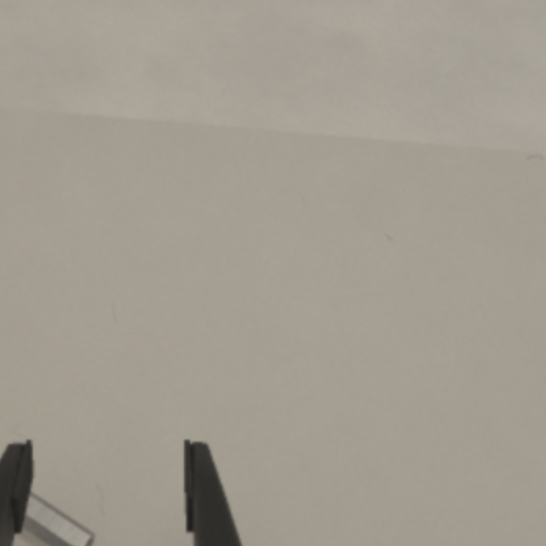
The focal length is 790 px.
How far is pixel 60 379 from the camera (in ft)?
0.672

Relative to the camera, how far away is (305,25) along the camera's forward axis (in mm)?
316

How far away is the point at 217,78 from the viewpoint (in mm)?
287

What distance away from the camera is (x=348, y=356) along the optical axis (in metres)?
0.227

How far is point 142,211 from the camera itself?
243mm

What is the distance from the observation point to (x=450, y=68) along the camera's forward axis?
0.315m

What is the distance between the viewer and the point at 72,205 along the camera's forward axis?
23.9 centimetres

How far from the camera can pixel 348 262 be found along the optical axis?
247 mm
